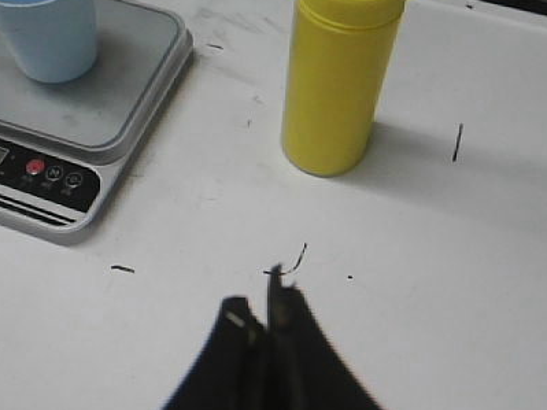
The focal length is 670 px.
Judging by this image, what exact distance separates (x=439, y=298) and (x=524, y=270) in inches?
2.47

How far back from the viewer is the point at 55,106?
46.0 centimetres

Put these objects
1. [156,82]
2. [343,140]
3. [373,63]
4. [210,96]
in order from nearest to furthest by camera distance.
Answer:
[373,63] < [343,140] < [156,82] < [210,96]

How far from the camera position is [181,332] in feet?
1.374

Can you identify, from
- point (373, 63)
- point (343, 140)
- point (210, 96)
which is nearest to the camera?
point (373, 63)

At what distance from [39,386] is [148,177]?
15.5 centimetres

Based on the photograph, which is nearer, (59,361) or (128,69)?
(59,361)

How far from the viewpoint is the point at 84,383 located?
399 mm

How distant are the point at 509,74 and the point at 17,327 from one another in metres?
0.414

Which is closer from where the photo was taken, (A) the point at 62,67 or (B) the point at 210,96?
(A) the point at 62,67

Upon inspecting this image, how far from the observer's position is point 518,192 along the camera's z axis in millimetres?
489

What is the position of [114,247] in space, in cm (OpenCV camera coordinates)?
(-10.5, 2.8, 44.6)

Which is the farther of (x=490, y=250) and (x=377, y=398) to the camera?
(x=490, y=250)

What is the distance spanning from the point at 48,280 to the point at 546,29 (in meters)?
0.450

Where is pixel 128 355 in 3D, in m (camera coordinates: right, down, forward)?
(-0.087, 0.090, 0.409)

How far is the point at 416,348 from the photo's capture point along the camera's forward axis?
16.62 inches

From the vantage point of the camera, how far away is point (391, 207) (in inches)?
18.73

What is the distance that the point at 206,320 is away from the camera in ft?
1.391

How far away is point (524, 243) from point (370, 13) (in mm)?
207

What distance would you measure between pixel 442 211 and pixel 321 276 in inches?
3.97

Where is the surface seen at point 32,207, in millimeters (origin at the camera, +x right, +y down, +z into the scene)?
(-157, 2, 436)

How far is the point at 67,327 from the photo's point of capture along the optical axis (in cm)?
41.6

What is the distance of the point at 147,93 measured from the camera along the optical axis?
471 mm
